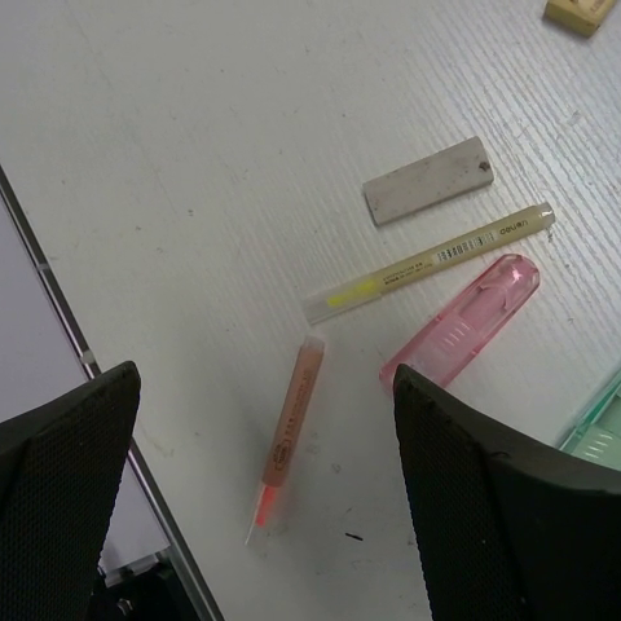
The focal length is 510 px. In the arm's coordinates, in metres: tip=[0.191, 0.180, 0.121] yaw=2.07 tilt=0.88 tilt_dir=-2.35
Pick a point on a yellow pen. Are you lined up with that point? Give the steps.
Yellow pen: pixel (534, 219)
Going straight down, the gripper lands at: (346, 339)
Offset right in the picture ~ 0.083 m
Offset up in the picture ~ 0.055 m
Picture right, in the arm's axes = (cos(yaw), sin(yaw)) = (cos(2.07), sin(2.07)) = (-0.479, 0.878)
Picture up, in the arm's axes = (-sin(yaw), cos(yaw)) = (-0.878, -0.479)
Move = offset right * picture right + offset up * picture up = 0.083 * (-0.479, 0.878) + 0.055 * (-0.878, -0.479) = (-0.088, 0.047) m
Goal = tip + move = (0.191, 0.180) + (-0.088, 0.047) = (0.103, 0.227) m
Length of the move = sqrt((-0.088)**2 + 0.047**2) = 0.100 m
Lined up (within 0.02 m)? 0.100 >= 0.02, so no
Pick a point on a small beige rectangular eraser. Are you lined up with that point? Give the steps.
Small beige rectangular eraser: pixel (459, 168)
Going straight down, the gripper lands at: (346, 339)
Offset right in the picture ~ 0.052 m
Offset up in the picture ~ 0.077 m
Picture right, in the arm's axes = (cos(yaw), sin(yaw)) = (cos(2.07), sin(2.07)) = (-0.479, 0.878)
Picture up, in the arm's axes = (-sin(yaw), cos(yaw)) = (-0.878, -0.479)
Move = offset right * picture right + offset up * picture up = 0.052 * (-0.479, 0.878) + 0.077 * (-0.878, -0.479) = (-0.093, 0.009) m
Goal = tip + move = (0.191, 0.180) + (-0.093, 0.009) = (0.098, 0.189) m
Length of the move = sqrt((-0.093)**2 + 0.009**2) = 0.093 m
Lined up (within 0.02 m)? 0.093 >= 0.02, so no
